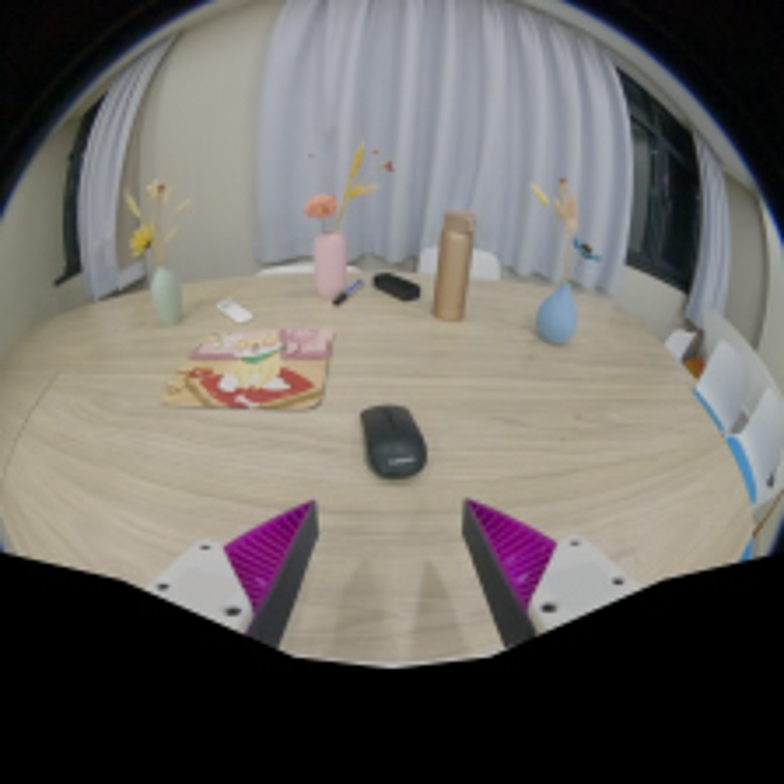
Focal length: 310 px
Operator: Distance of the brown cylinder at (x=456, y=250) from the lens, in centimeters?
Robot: 50.0 centimeters
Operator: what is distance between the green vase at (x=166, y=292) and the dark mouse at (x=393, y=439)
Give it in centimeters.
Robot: 56.6 centimeters
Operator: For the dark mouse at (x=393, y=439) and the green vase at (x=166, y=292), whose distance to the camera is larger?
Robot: the green vase
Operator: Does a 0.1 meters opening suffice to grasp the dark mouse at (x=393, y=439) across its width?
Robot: yes
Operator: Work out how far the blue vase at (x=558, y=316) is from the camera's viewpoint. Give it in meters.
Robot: 0.506 meters
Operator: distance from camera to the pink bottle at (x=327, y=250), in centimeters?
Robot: 57.2 centimeters
